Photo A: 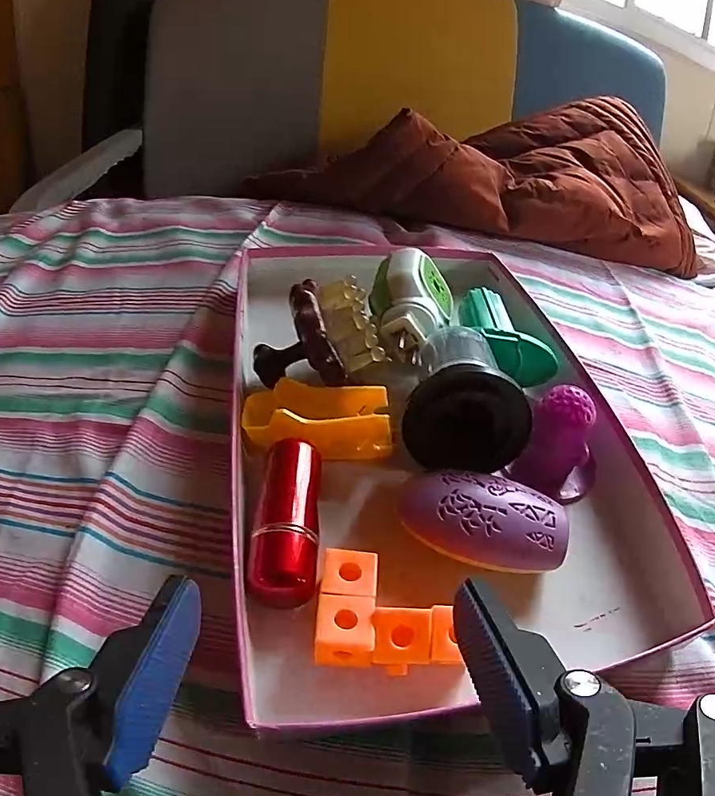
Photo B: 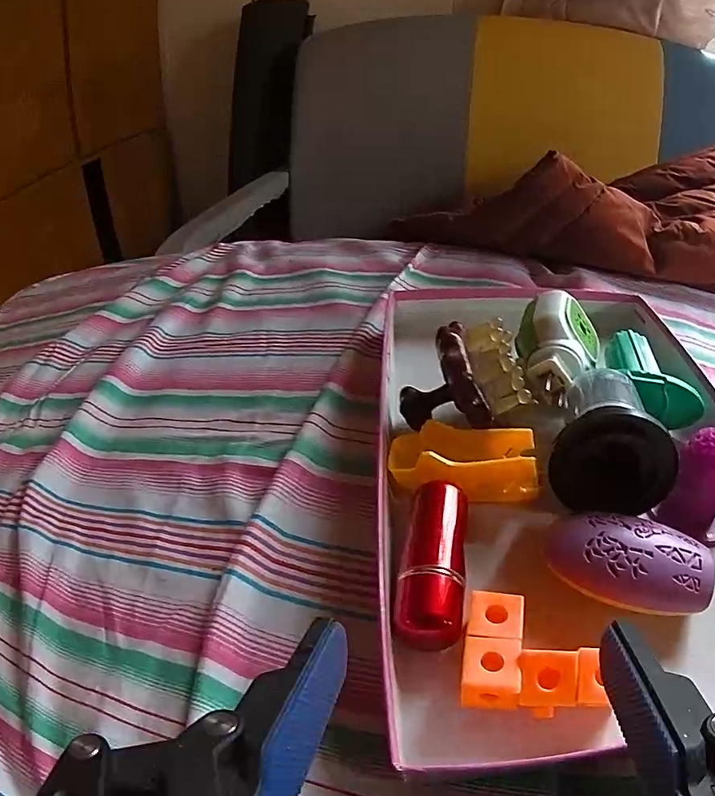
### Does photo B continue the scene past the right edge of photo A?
no

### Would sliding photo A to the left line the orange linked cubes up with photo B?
no

